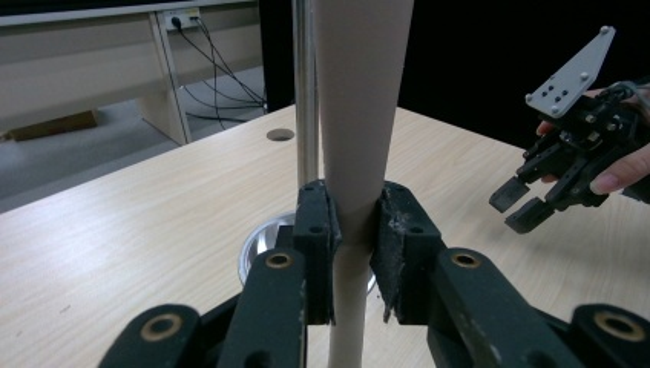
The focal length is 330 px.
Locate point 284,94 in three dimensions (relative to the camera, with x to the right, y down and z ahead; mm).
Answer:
(-208, -458, 1692)

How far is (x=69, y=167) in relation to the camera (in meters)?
1.593

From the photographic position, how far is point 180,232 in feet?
1.242

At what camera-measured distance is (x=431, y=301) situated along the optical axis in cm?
7.8

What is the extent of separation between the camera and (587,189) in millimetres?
294

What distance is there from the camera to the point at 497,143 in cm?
58.8

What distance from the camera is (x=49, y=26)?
1.177 metres

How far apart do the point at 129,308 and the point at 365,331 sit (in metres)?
0.212

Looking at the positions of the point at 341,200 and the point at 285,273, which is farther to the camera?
the point at 341,200

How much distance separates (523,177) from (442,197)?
0.111 meters

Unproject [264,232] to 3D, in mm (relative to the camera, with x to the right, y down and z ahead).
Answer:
(-68, 54, 375)

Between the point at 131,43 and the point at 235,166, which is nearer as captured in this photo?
the point at 235,166

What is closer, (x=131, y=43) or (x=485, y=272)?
(x=485, y=272)

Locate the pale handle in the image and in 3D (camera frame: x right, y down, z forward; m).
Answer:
(356, 138), at (0.007, -0.011, 0.080)

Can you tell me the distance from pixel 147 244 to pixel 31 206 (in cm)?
17.9

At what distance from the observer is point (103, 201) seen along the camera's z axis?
420 millimetres

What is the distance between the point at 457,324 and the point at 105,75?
1.675m

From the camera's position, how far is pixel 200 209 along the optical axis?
1.355ft
